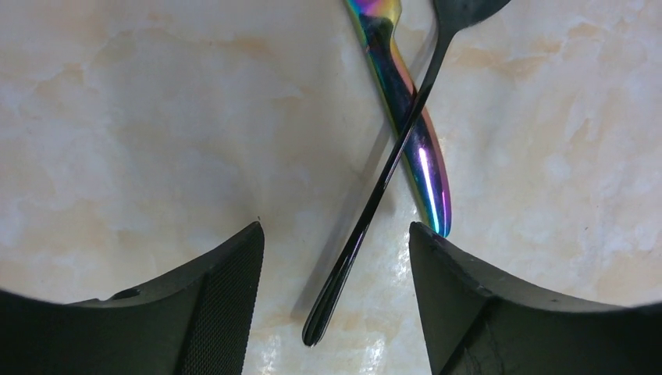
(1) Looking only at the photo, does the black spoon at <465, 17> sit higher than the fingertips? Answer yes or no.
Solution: yes
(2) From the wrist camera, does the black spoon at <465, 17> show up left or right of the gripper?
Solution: right
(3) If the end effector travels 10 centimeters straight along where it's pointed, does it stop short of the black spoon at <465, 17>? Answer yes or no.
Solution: no
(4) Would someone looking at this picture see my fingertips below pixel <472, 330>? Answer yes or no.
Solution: no
